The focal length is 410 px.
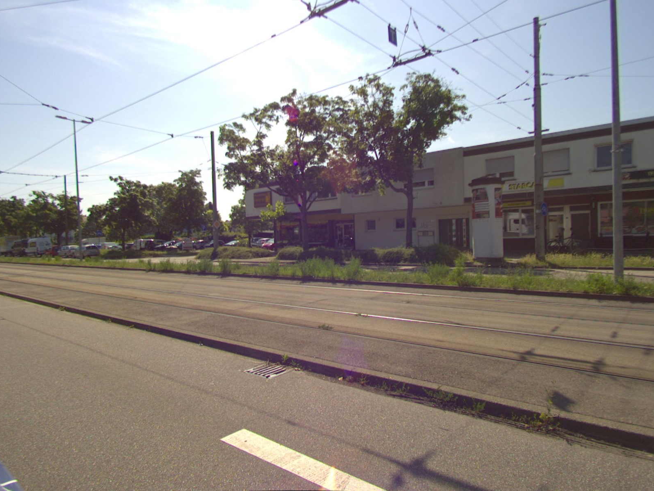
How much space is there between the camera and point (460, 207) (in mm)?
30093

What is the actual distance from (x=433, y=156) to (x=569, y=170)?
8.69m

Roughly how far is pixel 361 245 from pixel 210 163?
14.5 metres

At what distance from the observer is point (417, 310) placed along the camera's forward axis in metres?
8.25

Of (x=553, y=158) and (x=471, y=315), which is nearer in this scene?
(x=471, y=315)

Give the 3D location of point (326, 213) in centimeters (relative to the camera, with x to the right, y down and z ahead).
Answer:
(-11, -267, 3507)

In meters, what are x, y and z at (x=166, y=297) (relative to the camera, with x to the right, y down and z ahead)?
(-4.55, 1.42, 11.28)

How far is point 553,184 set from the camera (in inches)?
980

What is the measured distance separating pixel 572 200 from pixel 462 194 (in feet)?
20.7

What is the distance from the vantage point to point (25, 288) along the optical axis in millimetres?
14538

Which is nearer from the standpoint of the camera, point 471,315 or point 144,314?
point 471,315

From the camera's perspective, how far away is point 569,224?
27033 millimetres

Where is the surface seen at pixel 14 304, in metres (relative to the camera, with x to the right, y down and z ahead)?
(-8.95, 1.64, 11.11)

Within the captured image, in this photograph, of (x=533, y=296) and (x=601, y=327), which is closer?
(x=601, y=327)

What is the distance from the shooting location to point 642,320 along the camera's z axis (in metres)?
6.95

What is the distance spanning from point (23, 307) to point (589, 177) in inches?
1061

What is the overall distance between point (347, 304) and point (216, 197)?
2735 centimetres

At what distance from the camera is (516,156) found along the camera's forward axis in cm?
2603

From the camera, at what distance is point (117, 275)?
1987cm

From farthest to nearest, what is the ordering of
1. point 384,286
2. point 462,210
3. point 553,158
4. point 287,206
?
point 287,206, point 462,210, point 553,158, point 384,286

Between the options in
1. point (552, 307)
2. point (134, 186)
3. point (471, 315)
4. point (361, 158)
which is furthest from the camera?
point (134, 186)

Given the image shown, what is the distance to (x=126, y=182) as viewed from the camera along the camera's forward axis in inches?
1808

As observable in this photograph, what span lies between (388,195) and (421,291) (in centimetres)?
2117
